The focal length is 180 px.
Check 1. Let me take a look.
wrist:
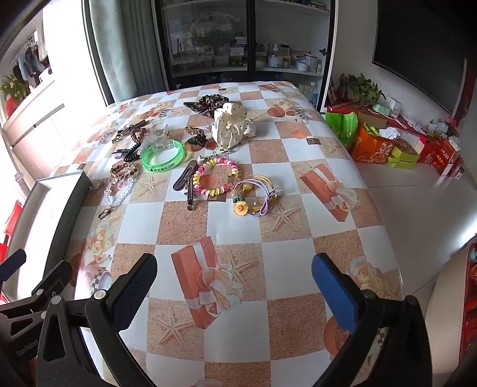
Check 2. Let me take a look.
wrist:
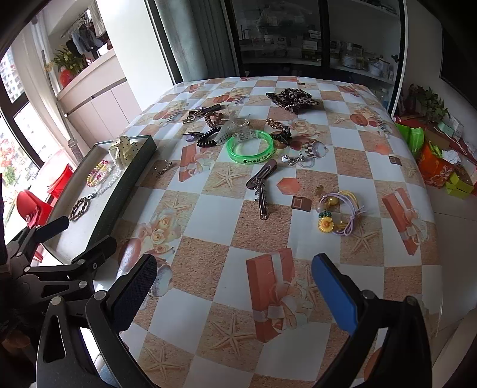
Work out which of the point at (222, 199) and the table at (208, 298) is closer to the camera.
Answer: the table at (208, 298)
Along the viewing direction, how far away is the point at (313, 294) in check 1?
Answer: roughly 6.3 in
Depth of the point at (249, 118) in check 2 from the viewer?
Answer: roughly 13.8 in
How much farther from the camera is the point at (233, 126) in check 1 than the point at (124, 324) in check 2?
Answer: 9.0 in
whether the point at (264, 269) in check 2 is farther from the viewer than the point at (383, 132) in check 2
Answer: no
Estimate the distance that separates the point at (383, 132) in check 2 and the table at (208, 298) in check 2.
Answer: roughly 16.4 in
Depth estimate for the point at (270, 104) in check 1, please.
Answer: roughly 16.1 in
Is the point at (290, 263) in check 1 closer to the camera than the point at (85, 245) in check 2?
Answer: yes
